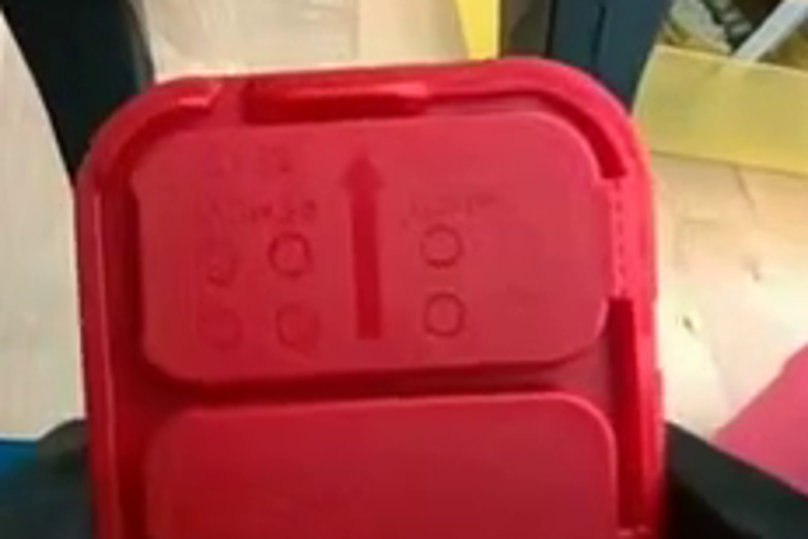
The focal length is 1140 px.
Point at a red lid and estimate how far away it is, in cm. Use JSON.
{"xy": [372, 453], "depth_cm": 9.2}
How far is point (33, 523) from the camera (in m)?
0.081
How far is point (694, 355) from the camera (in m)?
0.451
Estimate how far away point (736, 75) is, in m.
0.455
